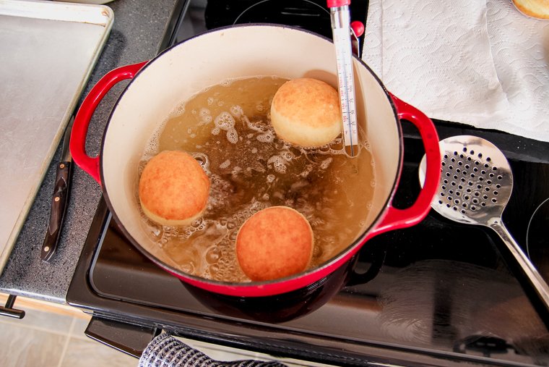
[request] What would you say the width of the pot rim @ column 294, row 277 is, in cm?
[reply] 26.2
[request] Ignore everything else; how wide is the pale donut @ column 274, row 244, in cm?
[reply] 8.1
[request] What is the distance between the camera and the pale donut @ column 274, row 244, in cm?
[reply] 56.9
